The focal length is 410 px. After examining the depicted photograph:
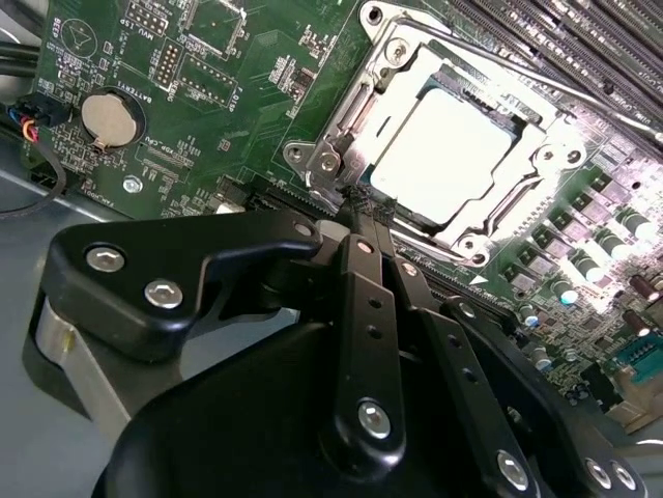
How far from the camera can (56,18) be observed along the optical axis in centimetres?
13.9

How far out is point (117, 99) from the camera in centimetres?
14.7

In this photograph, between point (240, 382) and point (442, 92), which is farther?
point (442, 92)

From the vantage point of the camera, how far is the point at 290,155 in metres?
0.162

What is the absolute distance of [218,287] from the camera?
93mm

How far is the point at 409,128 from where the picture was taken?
147 millimetres

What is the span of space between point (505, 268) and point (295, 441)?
15.3cm

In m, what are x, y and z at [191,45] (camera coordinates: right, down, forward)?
(-0.049, -0.071, 0.143)

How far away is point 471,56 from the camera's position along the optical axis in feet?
0.458

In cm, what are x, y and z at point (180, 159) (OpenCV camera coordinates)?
(-6.0, -3.5, 16.5)

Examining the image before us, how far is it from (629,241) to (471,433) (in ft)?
0.513

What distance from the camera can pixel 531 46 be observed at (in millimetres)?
138

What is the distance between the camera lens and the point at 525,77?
14.4cm

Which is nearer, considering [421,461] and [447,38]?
[421,461]

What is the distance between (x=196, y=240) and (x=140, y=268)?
16 millimetres

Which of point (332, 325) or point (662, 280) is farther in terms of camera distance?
point (662, 280)

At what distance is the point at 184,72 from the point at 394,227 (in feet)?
0.330
